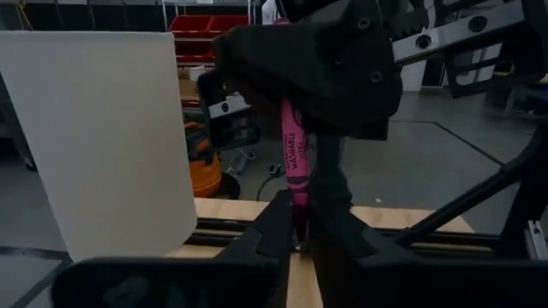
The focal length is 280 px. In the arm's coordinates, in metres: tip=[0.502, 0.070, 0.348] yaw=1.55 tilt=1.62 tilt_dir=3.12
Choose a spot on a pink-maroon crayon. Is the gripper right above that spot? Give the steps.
Pink-maroon crayon: at (294, 154)
Spot straight below the gripper: (301, 204)
Error right in the image ~ -0.003 m
Error up in the image ~ 0.001 m
Image right, in the arm's axes = (cos(yaw), sin(yaw)) = (cos(1.55), sin(1.55)) = (0.021, 1.000)
Image up, in the arm's axes = (-sin(yaw), cos(yaw)) = (-1.000, 0.021)
Move = error right * image right + error up * image up = -0.003 * (0.021, 1.000) + 0.001 * (-1.000, 0.021) = (-0.001, -0.003) m
New position = tip + move = (0.502, 0.070) + (-0.001, -0.003) = (0.501, 0.067) m
Length of the move = sqrt((-0.001)**2 + (-0.003)**2) = 0.003 m
Lined up (within 0.02 m)? 0.003 < 0.02, so yes
